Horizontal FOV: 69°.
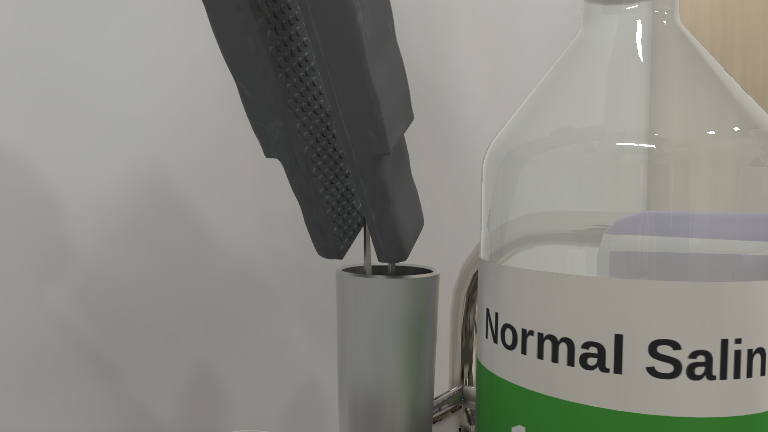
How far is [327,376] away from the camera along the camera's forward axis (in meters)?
0.404

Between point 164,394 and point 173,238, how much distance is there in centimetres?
8.5

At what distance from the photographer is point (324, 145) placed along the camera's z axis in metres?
0.190

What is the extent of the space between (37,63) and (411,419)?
22.3cm

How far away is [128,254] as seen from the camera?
284mm

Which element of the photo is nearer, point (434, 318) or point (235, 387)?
point (434, 318)

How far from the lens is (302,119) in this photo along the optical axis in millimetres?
179

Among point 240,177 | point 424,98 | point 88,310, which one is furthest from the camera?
point 424,98

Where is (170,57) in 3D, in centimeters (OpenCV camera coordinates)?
(-11.5, -8.5, 29.8)

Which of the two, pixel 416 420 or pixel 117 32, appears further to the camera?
pixel 117 32

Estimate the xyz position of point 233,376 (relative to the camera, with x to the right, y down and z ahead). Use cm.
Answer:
(-9.2, 9.8, 33.8)

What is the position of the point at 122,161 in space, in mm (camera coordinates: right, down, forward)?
(-132, -27, 280)

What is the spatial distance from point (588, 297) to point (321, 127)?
0.101 metres

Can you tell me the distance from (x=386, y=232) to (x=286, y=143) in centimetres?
4.4

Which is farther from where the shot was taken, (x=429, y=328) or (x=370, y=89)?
(x=429, y=328)

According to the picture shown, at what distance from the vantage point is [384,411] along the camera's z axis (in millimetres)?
205

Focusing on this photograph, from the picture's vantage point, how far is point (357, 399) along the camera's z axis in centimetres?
20.8

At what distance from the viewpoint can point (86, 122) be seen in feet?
0.870

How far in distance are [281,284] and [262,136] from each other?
0.658 feet

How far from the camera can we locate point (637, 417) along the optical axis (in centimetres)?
13.9

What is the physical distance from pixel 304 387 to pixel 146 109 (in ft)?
0.694

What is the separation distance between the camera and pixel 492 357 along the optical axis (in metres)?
0.170

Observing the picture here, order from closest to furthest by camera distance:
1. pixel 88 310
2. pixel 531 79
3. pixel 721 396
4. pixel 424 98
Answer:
1. pixel 721 396
2. pixel 88 310
3. pixel 424 98
4. pixel 531 79
